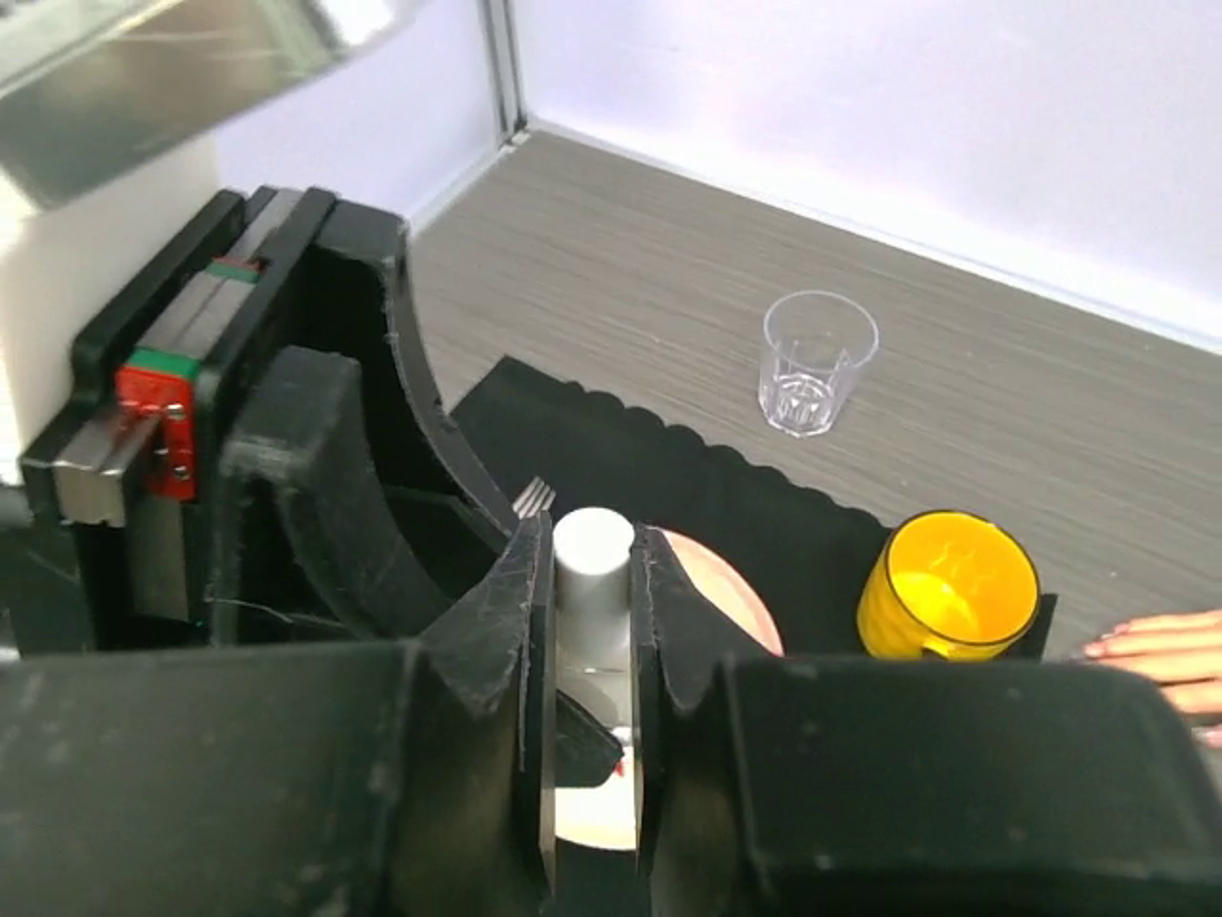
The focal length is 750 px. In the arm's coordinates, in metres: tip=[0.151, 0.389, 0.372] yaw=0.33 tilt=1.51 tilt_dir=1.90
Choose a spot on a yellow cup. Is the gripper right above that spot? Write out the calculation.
Yellow cup: pixel (951, 587)
Spot straight below the gripper: (599, 547)
Gap right in the picture ~ 0.215 m
Gap up in the picture ~ 0.155 m (as if seen from straight overhead; perspective puts the point's pixel below the landing spot)
Picture right, in the arm's axes = (cos(yaw), sin(yaw)) = (cos(0.33), sin(0.33)) = (0.946, 0.324)
Picture up, in the arm's axes = (-sin(yaw), cos(yaw)) = (-0.324, 0.946)
Move = gap right * picture right + gap up * picture up = 0.215 * (0.946, 0.324) + 0.155 * (-0.324, 0.946) = (0.153, 0.216) m
New position = tip + move = (0.151, 0.389) + (0.153, 0.216) = (0.304, 0.605) m
Distance to move = sqrt(0.153**2 + 0.216**2) = 0.265 m
Lined up (within 0.02 m)? 0.265 >= 0.02, so no
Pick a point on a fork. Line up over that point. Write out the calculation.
Fork: pixel (531, 495)
Spot straight below the gripper: (599, 547)
Gap right in the picture ~ -0.076 m
Gap up in the picture ~ 0.236 m
Picture right, in the arm's axes = (cos(yaw), sin(yaw)) = (cos(0.33), sin(0.33)) = (0.946, 0.324)
Picture up, in the arm's axes = (-sin(yaw), cos(yaw)) = (-0.324, 0.946)
Move = gap right * picture right + gap up * picture up = -0.076 * (0.946, 0.324) + 0.236 * (-0.324, 0.946) = (-0.148, 0.199) m
New position = tip + move = (0.151, 0.389) + (-0.148, 0.199) = (0.003, 0.588) m
Distance to move = sqrt((-0.148)**2 + 0.199**2) = 0.248 m
Already lined up (within 0.02 m)? 0.248 >= 0.02, so no
